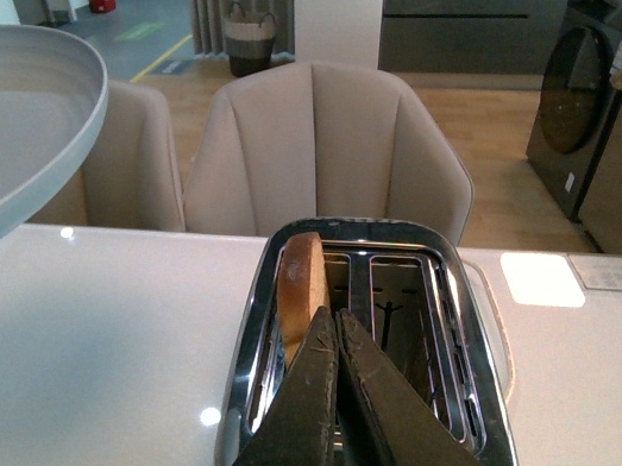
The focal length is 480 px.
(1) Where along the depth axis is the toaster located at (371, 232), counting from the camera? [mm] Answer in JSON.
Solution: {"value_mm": 382}
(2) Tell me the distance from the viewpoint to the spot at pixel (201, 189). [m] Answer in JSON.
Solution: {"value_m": 0.770}
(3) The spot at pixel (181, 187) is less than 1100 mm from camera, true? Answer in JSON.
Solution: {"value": true}
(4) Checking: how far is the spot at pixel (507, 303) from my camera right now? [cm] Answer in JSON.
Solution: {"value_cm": 60.6}
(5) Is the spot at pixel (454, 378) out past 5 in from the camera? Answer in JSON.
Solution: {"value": true}
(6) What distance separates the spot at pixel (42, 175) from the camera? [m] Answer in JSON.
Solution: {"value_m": 0.163}
